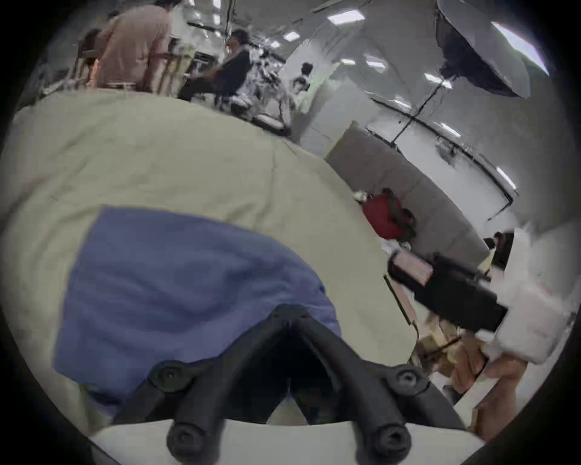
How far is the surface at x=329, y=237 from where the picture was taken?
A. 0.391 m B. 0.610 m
A
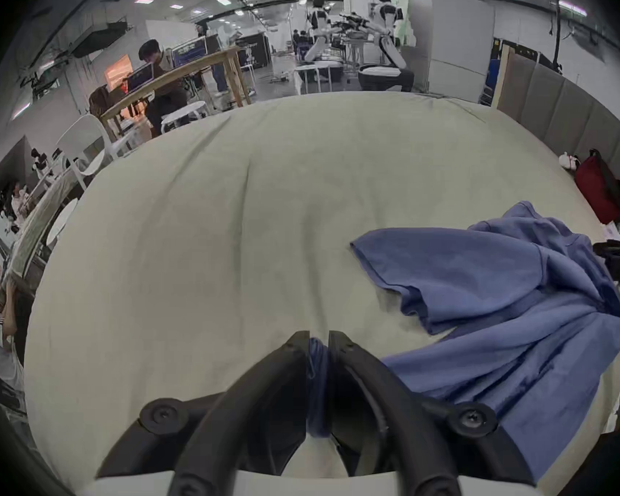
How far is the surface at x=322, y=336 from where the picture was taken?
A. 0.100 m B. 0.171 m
B
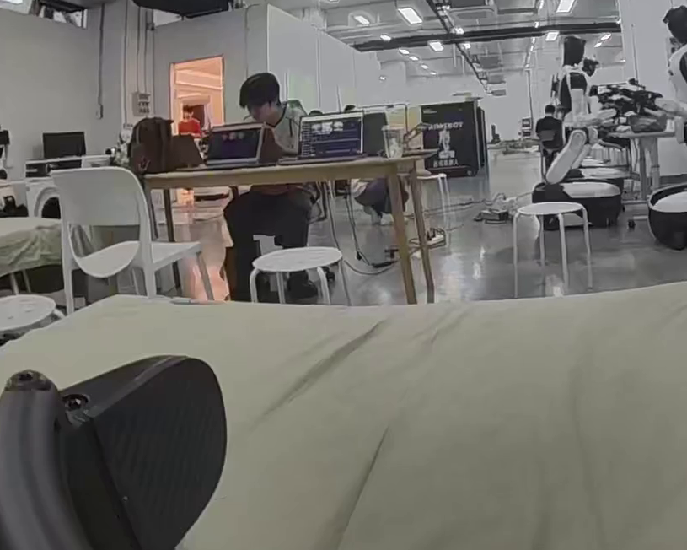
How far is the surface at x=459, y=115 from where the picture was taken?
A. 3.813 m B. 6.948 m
B
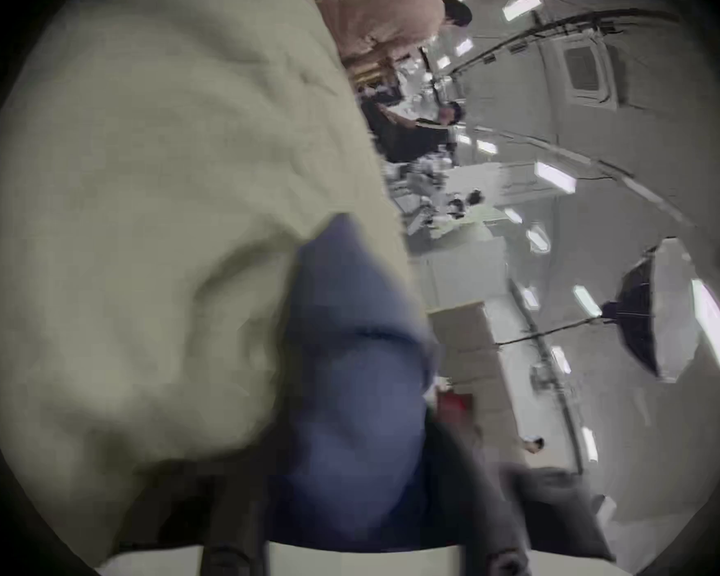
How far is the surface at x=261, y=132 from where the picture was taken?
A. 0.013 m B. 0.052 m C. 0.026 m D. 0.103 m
D
